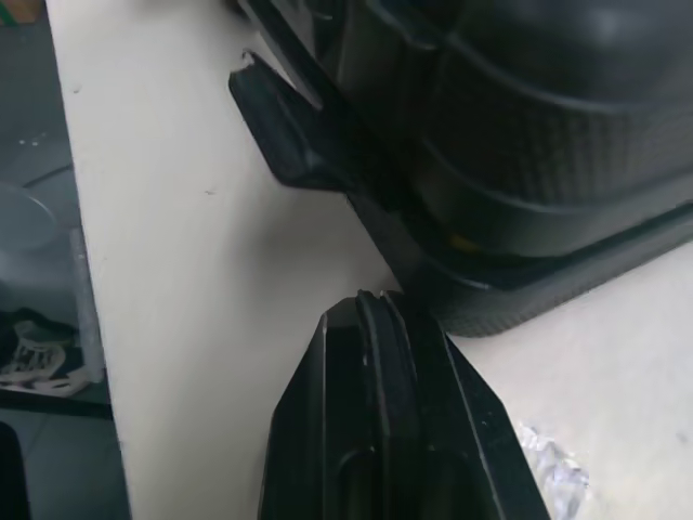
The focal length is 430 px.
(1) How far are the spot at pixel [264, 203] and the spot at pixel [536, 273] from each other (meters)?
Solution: 0.074
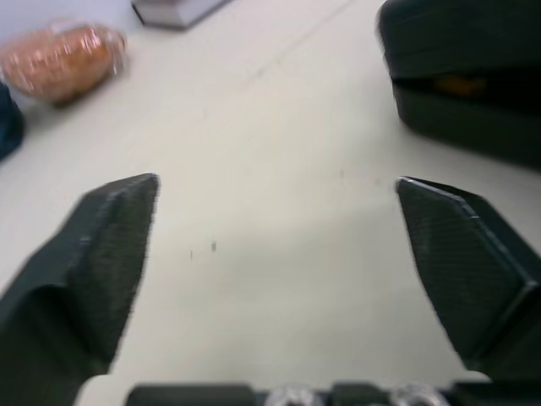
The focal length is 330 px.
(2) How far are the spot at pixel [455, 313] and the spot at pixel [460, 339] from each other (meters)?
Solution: 0.005
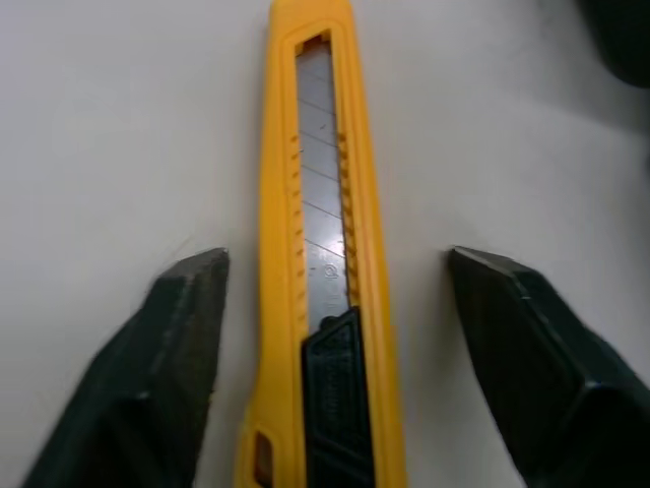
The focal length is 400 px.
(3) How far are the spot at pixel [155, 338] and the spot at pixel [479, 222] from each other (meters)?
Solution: 0.078
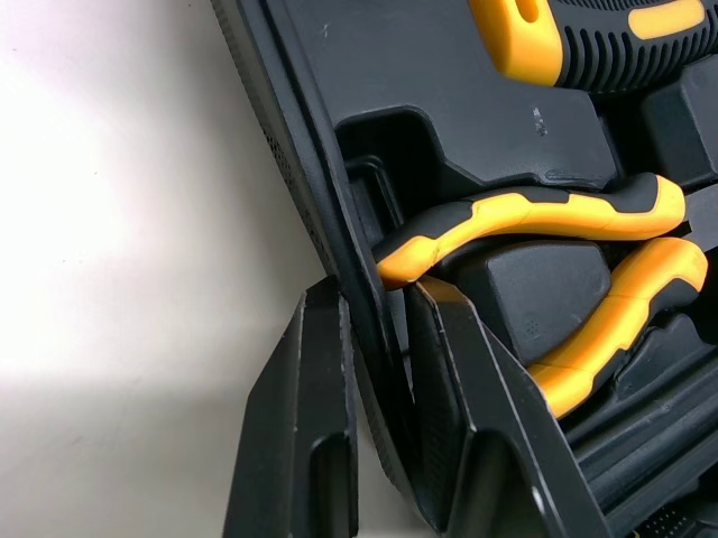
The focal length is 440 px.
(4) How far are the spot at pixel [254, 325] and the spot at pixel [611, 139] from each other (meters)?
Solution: 0.135
